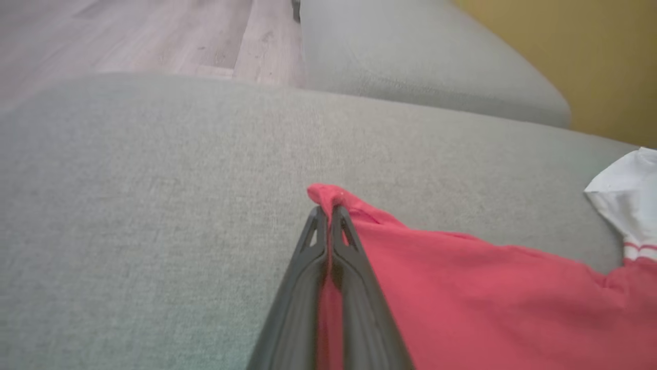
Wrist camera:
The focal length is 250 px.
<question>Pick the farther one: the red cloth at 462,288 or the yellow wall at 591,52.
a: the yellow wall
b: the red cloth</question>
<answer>a</answer>
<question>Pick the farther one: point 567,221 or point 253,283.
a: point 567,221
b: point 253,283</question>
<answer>a</answer>
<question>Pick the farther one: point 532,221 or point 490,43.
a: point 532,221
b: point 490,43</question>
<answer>b</answer>
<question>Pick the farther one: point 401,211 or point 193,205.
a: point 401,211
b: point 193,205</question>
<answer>a</answer>
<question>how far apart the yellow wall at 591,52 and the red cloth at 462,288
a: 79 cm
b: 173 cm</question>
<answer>a</answer>
